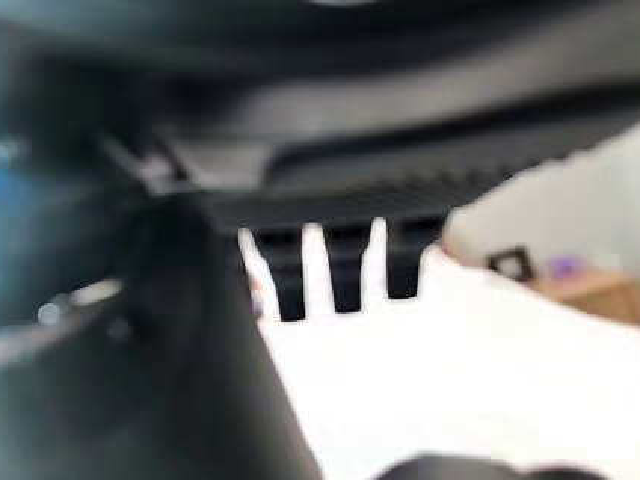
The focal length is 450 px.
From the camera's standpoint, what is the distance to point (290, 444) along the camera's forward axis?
76 millimetres

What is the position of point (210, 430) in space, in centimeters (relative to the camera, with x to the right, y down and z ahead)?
(-1.6, 2.8, 6.6)

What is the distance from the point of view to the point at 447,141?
0.209 ft

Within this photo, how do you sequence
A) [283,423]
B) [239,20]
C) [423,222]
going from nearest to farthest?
1. [239,20]
2. [283,423]
3. [423,222]

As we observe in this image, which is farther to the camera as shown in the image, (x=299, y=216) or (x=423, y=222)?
(x=423, y=222)

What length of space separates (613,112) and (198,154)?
57 mm

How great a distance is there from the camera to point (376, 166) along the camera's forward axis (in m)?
0.067

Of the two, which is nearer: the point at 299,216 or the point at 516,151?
the point at 516,151

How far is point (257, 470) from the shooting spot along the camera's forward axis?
7.1 cm

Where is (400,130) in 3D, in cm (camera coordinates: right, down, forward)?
(1.1, -1.5, 6.2)

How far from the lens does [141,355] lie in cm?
6.2

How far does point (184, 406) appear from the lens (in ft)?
0.211

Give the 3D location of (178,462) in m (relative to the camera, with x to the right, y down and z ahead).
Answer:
(-0.020, 0.031, 0.064)

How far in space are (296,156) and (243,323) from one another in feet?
0.091

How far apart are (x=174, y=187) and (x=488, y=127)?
4.5 centimetres

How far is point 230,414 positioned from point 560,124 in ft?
0.207

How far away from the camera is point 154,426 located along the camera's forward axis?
6.3 centimetres

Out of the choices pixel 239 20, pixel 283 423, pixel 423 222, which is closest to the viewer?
pixel 239 20

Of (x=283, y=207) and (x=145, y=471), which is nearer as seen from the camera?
(x=145, y=471)

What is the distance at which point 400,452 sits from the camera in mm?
343

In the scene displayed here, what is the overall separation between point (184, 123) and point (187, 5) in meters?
0.014

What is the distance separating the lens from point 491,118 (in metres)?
0.060

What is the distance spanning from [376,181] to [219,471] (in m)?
0.052
